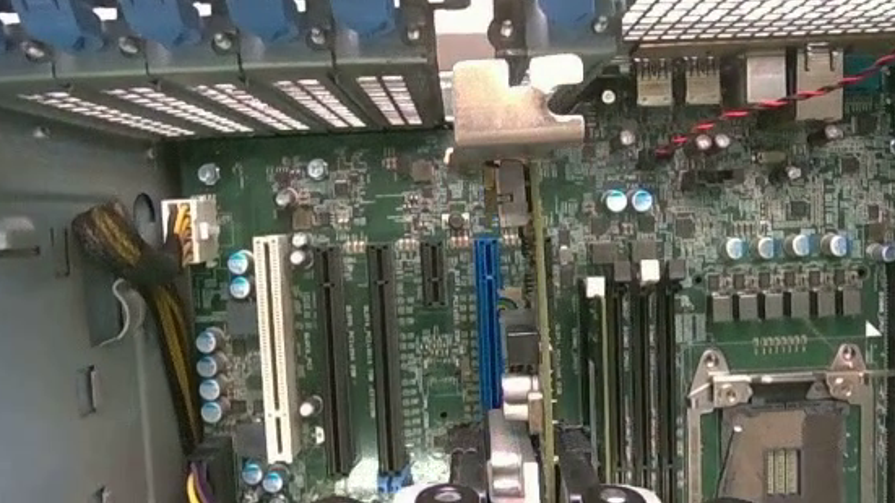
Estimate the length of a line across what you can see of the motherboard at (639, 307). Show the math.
True span ≈ 27.6 cm
Edges: (196, 318), (891, 302)
Apparent span = √((891 − 196)² + (318 − 302)²) = 695 px
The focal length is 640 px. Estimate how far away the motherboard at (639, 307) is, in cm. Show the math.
Distance from the camera = focal length × true span ÷ apparent span = 640 × 27.6 ÷ 695 = 25.4 cm
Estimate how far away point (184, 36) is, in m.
0.130
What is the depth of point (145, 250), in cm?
18.4
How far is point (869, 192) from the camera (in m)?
0.252
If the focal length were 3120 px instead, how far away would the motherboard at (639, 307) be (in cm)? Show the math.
Distance from the camera = focal length × true span ÷ apparent span = 3120 × 27.6 ÷ 695 = 123.9 cm
